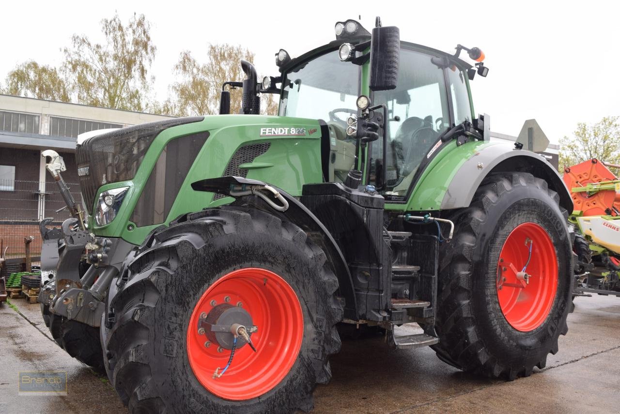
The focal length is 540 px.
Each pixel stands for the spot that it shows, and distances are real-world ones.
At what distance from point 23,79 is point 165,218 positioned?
30506 millimetres

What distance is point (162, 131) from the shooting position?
3.65 m

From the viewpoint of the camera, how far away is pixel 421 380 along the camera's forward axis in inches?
169

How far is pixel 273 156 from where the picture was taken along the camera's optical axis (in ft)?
13.0

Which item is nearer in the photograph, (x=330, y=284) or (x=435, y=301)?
(x=330, y=284)

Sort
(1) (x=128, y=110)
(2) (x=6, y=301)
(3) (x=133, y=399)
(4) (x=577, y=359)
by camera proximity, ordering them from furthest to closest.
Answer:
(1) (x=128, y=110) → (2) (x=6, y=301) → (4) (x=577, y=359) → (3) (x=133, y=399)

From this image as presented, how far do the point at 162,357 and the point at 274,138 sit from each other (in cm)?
184

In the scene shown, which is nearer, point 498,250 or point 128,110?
point 498,250

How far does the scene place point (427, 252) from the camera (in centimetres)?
414

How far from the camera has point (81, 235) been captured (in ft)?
12.3

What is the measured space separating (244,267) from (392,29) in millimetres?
1828

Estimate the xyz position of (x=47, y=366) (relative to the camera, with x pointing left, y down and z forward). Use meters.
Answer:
(2.17, 1.32, 4.46)

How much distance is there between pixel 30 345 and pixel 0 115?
20015 mm

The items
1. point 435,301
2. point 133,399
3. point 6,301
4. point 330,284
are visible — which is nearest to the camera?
point 133,399

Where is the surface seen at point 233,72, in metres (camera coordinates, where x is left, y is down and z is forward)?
(4.14, -7.23, 29.05)

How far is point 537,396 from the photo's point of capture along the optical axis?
155 inches

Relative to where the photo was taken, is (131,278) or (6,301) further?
(6,301)

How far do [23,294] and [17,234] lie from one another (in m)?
7.62

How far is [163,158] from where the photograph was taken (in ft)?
11.9

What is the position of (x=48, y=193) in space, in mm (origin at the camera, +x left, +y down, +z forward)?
(9339, -467, 19234)

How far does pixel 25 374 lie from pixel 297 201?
8.78 feet

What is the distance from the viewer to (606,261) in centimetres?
843

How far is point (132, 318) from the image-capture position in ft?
8.67
